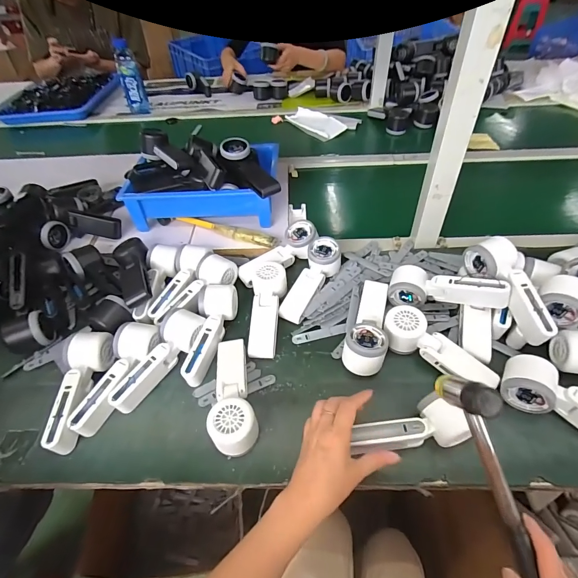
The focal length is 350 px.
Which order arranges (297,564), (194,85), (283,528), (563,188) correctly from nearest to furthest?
(283,528) < (297,564) < (194,85) < (563,188)

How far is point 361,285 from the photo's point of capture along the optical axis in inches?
23.42

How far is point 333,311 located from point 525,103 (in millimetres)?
1127

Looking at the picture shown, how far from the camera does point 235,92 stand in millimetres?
1311

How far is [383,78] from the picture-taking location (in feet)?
3.550

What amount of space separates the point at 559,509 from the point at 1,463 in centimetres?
107.4

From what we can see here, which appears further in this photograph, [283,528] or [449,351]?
[449,351]

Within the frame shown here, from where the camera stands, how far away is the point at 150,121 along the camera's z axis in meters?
1.213

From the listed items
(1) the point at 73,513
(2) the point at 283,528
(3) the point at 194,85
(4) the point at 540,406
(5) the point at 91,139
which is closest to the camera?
(2) the point at 283,528

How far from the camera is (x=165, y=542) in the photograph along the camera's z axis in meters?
0.899

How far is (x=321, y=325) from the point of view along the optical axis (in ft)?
1.851

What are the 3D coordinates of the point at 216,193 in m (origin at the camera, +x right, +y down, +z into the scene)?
(-0.142, -0.187, 0.680)

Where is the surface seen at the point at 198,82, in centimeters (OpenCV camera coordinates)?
(-35.6, -81.0, 136.8)

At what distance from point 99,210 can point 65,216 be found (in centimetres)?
8.6

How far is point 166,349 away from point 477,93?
1.826 ft

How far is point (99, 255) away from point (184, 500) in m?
0.798

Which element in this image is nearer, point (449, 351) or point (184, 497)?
point (449, 351)

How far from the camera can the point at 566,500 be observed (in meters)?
0.790

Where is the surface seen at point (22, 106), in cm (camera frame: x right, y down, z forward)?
(-96.6, -66.1, 126.2)

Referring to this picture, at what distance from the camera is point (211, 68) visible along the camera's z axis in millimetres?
2110

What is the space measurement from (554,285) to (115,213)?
84.9cm

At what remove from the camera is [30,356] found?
573mm
